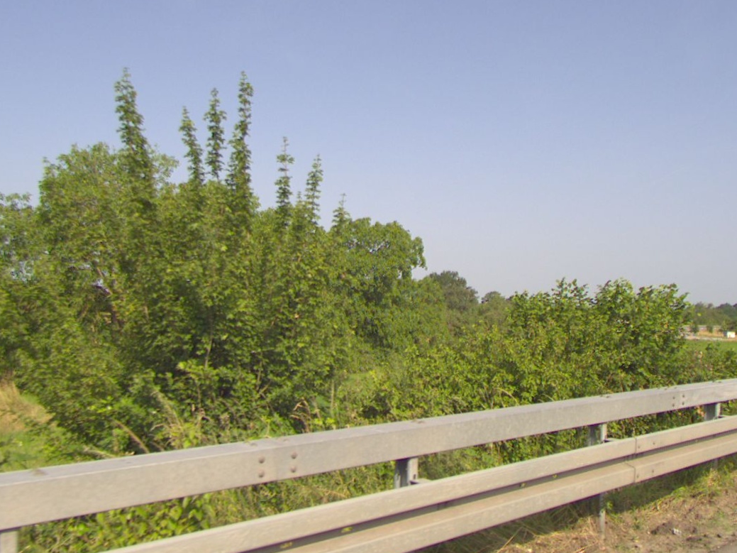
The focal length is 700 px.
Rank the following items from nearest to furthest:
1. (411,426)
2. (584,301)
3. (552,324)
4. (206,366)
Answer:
(206,366)
(411,426)
(552,324)
(584,301)

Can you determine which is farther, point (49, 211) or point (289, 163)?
point (49, 211)

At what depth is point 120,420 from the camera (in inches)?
268

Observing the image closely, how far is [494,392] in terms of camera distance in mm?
9398

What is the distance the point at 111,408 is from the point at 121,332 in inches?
87.4

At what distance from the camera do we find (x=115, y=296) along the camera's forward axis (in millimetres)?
7339

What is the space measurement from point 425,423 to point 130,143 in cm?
471

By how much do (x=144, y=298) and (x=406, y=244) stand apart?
56574 mm

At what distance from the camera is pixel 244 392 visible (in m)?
6.89

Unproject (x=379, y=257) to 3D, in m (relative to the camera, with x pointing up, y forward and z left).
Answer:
(1.64, 63.43, -1.02)

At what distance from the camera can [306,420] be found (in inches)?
300

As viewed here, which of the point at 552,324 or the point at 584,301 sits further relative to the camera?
the point at 584,301

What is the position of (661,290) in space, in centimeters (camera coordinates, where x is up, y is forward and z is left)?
(-27, 1354, -553)

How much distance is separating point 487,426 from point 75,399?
201 inches

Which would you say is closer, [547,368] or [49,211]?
[547,368]

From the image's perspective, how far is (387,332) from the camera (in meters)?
64.6

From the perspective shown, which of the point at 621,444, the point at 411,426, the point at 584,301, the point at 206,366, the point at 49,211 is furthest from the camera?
the point at 49,211

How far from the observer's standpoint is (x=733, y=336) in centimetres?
1362

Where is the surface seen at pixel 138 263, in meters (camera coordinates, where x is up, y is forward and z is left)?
(0.13, 6.95, 2.29)

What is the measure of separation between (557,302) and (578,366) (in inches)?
110

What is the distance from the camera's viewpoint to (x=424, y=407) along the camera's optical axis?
897cm

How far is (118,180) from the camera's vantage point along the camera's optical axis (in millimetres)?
31993

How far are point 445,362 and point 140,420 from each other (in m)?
4.68
